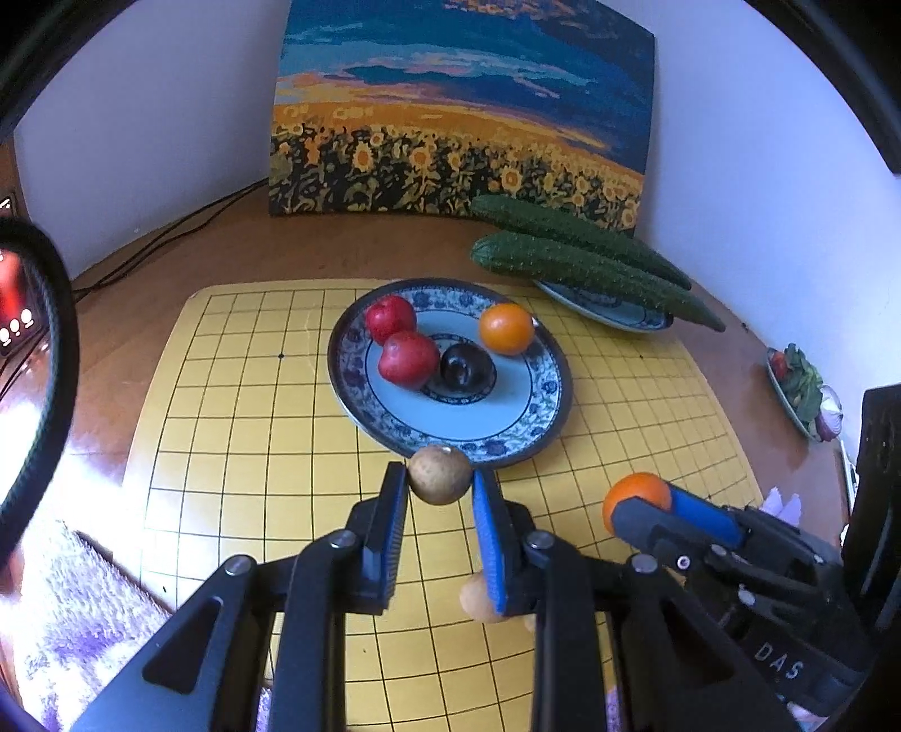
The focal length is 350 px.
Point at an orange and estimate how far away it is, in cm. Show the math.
Location: (505, 326)
Edges: (478, 329), (534, 329)
Size in the image = 534 − 478 = 56 px
Real size ≈ 3.4 cm
Distance = focal length × real size / size in the image = 350 × 3.4 / 56 = 21.2 cm
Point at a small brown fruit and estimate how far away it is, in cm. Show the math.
Location: (439, 471)
Edges: (408, 474), (472, 474)
Size in the image = 472 − 408 = 64 px
Real size ≈ 2.1 cm
Distance = focal length × real size / size in the image = 350 × 2.1 / 64 = 11.5 cm
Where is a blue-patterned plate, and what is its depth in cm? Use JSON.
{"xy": [502, 425], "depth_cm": 19.0}
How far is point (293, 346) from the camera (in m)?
0.20
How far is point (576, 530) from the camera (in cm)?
16.1
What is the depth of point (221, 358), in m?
0.19
